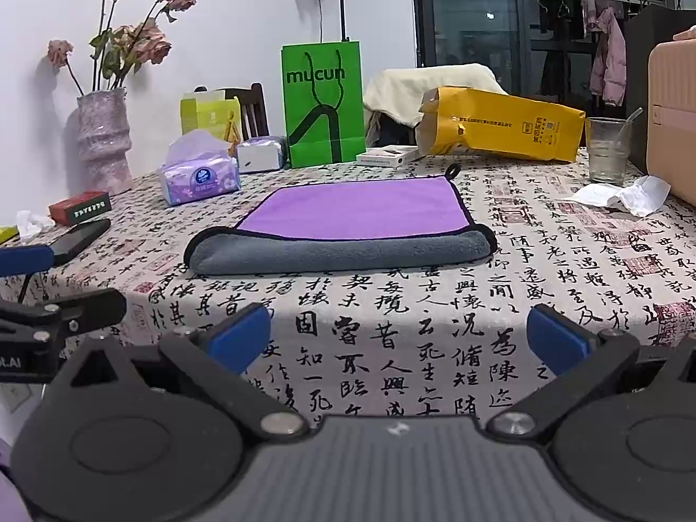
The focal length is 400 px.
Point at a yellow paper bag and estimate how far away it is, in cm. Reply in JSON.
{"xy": [459, 116], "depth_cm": 69.6}
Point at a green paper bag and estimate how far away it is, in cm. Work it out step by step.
Pixel: (323, 95)
Edge pixels: (284, 106), (362, 101)
Size in pixels = sqrt((362 - 284)**2 + (106 - 101)**2) = 78 px
Physical size ~ 17.3 cm
Depth = focal length * physical size / size in pixels = 400 * 17.3 / 78 = 88.7 cm
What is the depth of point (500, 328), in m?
0.264
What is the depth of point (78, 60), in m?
0.652
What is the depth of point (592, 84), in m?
2.945
